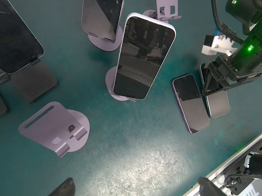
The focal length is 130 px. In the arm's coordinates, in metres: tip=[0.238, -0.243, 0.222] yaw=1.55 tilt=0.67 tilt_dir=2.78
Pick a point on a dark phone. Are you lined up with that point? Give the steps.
Dark phone: at (101, 16)
Going straight down, the gripper lands at: (110, 151)
Error right in the image ≈ -0.029 m
Error up in the image ≈ 0.248 m
Image right, in the arm's axes = (cos(yaw), sin(yaw)) = (cos(1.55), sin(1.55)) = (0.021, 1.000)
Image up, in the arm's axes = (-sin(yaw), cos(yaw)) = (-1.000, 0.021)
Move = error right × image right + error up × image up = -0.029 × (0.021, 1.000) + 0.248 × (-1.000, 0.021) = (-0.249, -0.024) m
New position = tip + move = (0.238, -0.243) + (-0.249, -0.024) = (-0.011, -0.267) m
Length of the move = √((-0.249)² + (-0.024)²) = 0.250 m
Lined up (within 0.02 m)? 0.250 ≥ 0.02, so no
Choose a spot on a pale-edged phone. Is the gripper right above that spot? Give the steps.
Pale-edged phone: at (144, 57)
Going straight down, the gripper lands at: (110, 151)
Error right in the image ≈ 0.038 m
Error up in the image ≈ 0.148 m
Image right, in the arm's axes = (cos(yaw), sin(yaw)) = (cos(1.55), sin(1.55)) = (0.021, 1.000)
Image up, in the arm's axes = (-sin(yaw), cos(yaw)) = (-1.000, 0.021)
Move = error right × image right + error up × image up = 0.038 × (0.021, 1.000) + 0.148 × (-1.000, 0.021) = (-0.147, 0.041) m
New position = tip + move = (0.238, -0.243) + (-0.147, 0.041) = (0.091, -0.202) m
Length of the move = √((-0.147)² + 0.041²) = 0.153 m
Lined up (within 0.02 m)? 0.153 ≥ 0.02, so no
